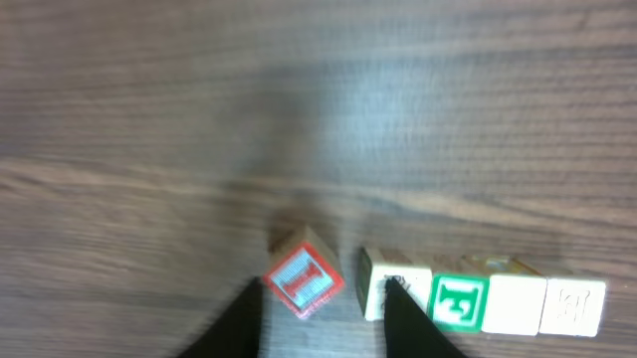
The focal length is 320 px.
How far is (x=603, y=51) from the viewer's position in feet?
0.584

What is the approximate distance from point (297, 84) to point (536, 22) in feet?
0.444

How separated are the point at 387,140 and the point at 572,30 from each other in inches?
4.66

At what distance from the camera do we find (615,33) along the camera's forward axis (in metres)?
0.177

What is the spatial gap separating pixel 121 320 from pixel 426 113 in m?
0.211

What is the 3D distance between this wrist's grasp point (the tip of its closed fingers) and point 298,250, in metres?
0.055

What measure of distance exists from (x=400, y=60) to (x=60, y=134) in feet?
0.618

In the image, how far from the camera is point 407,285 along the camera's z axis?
6.24 inches

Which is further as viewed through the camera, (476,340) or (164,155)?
(476,340)

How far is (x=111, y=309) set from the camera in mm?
186

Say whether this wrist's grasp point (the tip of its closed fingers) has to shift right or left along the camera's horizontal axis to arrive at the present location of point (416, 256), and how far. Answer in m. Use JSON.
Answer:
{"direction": "right", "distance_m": 0.055}

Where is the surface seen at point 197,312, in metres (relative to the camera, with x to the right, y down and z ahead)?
(-0.071, 0.078, 0.188)

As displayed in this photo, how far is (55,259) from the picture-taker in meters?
0.181

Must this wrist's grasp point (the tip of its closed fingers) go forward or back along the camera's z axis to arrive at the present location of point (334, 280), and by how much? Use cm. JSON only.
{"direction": "forward", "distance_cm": 5.5}

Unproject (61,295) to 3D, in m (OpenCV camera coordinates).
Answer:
(-0.148, 0.067, 0.184)

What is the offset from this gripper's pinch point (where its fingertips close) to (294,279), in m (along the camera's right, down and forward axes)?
(-0.011, 0.012, 0.052)

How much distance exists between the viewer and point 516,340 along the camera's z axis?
19.7 cm

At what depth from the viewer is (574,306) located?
0.534ft

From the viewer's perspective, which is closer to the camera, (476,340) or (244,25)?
(244,25)

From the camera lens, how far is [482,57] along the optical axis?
176 millimetres

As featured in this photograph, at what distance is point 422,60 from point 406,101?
0.94 inches

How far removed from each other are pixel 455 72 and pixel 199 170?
15.1 centimetres

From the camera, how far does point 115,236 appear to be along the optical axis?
181mm

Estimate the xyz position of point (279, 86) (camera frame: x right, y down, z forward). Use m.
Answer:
(-0.022, -0.050, 0.174)
